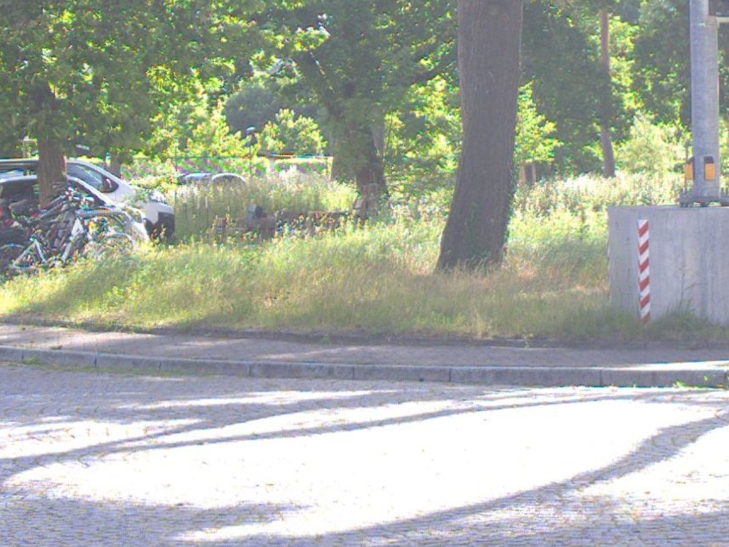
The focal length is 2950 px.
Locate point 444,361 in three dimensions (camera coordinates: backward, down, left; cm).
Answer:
(-2267, 67, -62)

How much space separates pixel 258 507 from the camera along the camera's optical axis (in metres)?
13.2

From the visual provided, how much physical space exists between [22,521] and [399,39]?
56643 millimetres

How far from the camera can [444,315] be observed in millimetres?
25494

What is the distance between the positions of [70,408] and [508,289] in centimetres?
1123

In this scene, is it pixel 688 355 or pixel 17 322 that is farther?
pixel 17 322

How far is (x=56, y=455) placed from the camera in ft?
50.6

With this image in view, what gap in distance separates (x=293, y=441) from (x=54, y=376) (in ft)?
21.8

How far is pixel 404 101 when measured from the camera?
66.3 m

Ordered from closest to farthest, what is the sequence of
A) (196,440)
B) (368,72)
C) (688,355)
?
(196,440), (688,355), (368,72)

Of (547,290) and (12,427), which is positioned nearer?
(12,427)

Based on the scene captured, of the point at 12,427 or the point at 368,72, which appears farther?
the point at 368,72

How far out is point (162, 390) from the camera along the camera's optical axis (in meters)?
20.3

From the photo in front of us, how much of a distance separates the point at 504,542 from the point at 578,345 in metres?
11.6

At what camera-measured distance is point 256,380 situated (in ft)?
71.0

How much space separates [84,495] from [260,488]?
85 cm

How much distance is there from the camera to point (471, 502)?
13353 millimetres

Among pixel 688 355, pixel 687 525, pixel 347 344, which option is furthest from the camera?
pixel 347 344

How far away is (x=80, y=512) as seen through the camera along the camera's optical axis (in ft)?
42.9

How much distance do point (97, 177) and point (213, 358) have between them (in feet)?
69.4

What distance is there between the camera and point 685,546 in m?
11.8

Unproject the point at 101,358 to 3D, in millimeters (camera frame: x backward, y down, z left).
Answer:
(-24364, 695, 2178)

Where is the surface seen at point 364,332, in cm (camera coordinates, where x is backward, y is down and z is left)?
(-2489, 49, 0)
